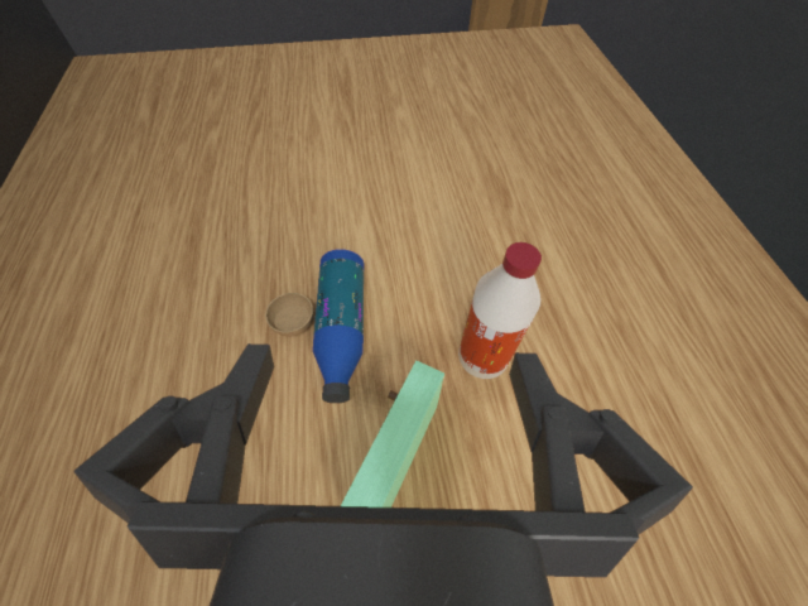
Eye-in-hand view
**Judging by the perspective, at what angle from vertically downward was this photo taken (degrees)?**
33

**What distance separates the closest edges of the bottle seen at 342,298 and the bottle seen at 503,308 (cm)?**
12

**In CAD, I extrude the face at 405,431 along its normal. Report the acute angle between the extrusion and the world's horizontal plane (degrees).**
90

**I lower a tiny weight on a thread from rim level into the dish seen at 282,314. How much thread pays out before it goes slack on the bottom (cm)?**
2

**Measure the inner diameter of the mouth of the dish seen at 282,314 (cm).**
6

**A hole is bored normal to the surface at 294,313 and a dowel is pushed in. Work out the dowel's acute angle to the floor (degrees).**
90

